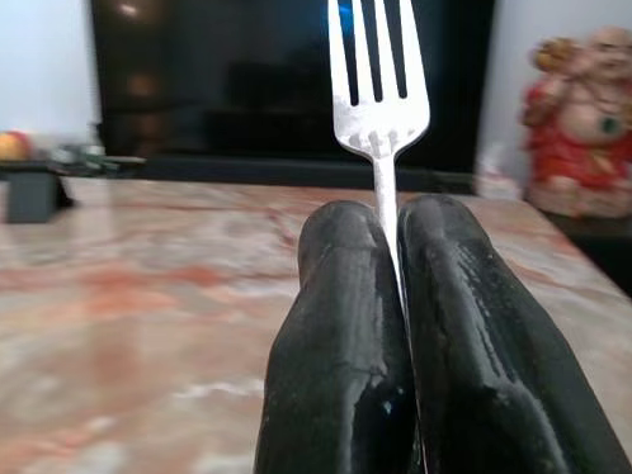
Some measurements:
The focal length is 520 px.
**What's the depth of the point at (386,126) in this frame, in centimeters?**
11.8

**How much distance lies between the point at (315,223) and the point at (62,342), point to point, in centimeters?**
33.6

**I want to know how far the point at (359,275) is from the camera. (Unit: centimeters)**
7.3

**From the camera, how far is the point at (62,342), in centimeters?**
36.5

